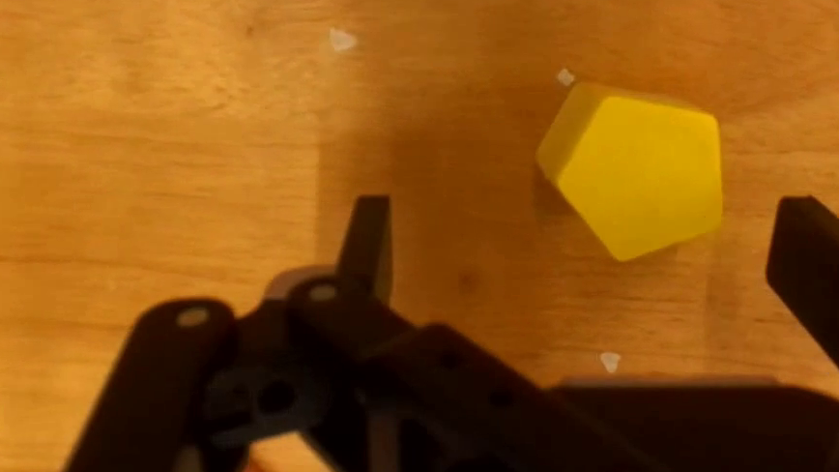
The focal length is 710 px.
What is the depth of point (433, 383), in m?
0.086
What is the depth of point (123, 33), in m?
0.192
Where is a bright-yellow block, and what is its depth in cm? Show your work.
Location: (627, 157)
Edges: (538, 159), (721, 193)
Apparent size = √((721 - 538)² + (193 - 159)²) = 186 px
True size ≈ 4.3 cm
Depth = focal length · true size / apparent size = 710 · 4.3 / 186 = 16.4 cm
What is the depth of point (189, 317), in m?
0.103
